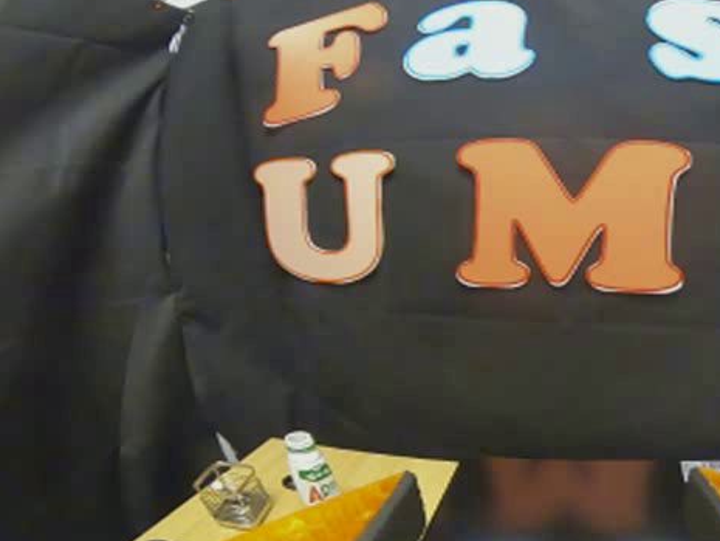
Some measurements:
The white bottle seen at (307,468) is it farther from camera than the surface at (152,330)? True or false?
False

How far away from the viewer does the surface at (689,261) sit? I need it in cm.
It's about 69.2 cm away.

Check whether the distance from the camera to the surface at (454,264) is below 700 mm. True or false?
False

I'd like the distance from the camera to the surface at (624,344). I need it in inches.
Somewhere near 30.0 in.

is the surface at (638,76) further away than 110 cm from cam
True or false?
False

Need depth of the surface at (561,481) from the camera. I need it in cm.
46.5 cm.

